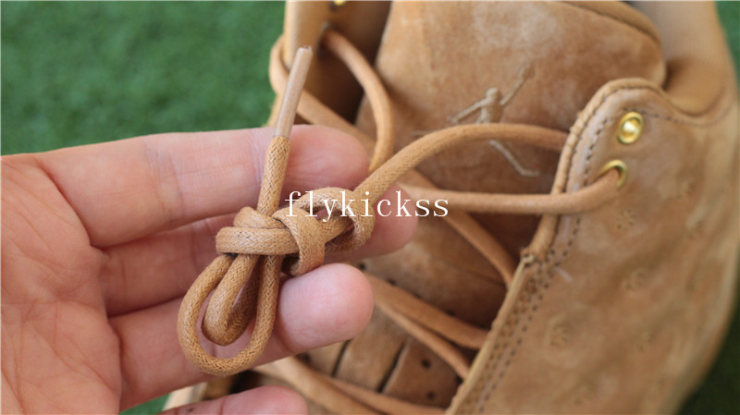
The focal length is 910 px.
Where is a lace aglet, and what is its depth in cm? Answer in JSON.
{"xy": [292, 92], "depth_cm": 21.6}
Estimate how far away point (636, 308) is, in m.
0.255
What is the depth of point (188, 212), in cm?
22.6
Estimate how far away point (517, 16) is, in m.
0.231
